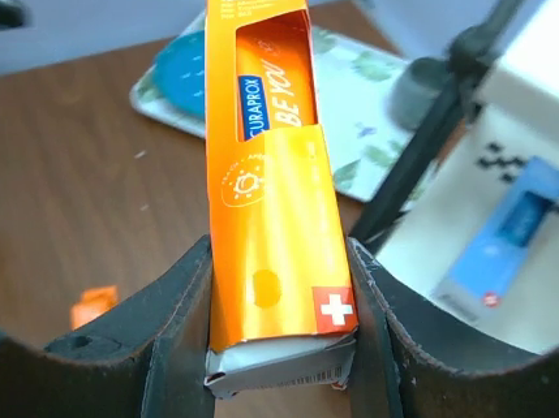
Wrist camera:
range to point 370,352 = 9.4 cm
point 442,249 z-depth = 39.9 cm
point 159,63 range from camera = 77.4 cm
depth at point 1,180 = 66.1 cm
